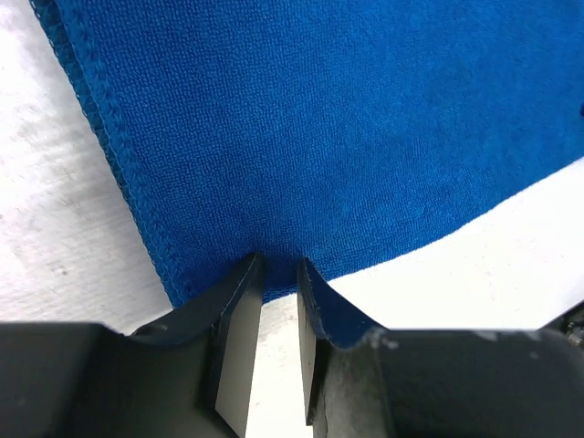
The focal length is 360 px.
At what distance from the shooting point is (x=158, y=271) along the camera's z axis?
0.128 metres

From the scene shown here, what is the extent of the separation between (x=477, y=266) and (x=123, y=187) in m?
0.226

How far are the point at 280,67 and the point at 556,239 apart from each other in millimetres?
273

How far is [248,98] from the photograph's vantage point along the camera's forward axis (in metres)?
0.118

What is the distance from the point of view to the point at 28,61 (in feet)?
0.302

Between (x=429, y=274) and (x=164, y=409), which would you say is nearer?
(x=164, y=409)

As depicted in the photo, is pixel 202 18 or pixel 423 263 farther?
pixel 423 263

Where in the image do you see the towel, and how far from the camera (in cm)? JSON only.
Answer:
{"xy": [319, 137], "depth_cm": 13.5}

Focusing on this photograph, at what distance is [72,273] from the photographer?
0.398 ft

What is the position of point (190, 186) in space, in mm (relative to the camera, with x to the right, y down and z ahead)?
(-34, -12, 121)

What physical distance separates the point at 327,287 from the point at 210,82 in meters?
0.072

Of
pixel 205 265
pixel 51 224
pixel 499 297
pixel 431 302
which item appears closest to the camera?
pixel 51 224

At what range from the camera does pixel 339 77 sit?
128 millimetres

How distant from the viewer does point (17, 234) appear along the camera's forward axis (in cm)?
10.9

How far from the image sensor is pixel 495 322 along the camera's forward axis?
296 millimetres

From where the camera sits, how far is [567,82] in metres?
0.180

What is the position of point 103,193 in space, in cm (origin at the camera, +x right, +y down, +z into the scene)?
(-6.0, -0.9, 11.5)

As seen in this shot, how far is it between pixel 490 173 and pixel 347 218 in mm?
88
